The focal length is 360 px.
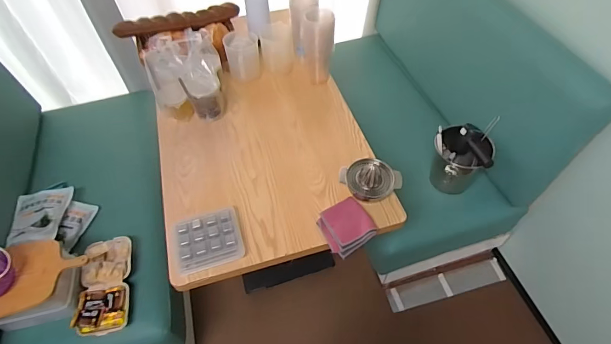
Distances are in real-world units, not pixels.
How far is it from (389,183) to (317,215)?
205 millimetres

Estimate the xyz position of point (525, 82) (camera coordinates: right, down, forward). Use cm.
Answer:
(74.6, -30.4, 122.5)

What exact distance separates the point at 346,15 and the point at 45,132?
1.542m

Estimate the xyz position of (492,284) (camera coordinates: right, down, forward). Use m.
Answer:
(0.811, 0.487, 1.567)

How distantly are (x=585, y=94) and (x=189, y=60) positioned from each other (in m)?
1.159

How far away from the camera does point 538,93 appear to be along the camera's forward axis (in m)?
1.192

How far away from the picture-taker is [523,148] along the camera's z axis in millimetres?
1244

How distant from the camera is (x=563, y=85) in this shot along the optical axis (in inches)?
43.93

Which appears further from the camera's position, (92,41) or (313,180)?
(92,41)

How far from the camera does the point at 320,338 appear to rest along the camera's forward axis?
1.378 meters

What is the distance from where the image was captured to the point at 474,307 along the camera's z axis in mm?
1506

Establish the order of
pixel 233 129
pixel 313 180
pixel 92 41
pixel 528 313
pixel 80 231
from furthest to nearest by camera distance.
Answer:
pixel 92 41
pixel 528 313
pixel 80 231
pixel 233 129
pixel 313 180

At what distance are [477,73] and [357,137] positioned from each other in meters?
0.614

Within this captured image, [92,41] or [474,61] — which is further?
[92,41]

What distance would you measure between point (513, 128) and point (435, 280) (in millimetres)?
714

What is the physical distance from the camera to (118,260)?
1213mm

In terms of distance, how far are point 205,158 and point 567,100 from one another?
111.9cm

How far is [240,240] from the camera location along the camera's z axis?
2.977ft

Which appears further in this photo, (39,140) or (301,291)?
(39,140)

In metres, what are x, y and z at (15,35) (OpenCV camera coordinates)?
(-1.247, -0.588, 1.557)

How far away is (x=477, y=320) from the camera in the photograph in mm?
1472

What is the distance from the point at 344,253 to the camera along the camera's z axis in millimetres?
903

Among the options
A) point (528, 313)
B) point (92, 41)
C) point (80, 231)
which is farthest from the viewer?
point (92, 41)
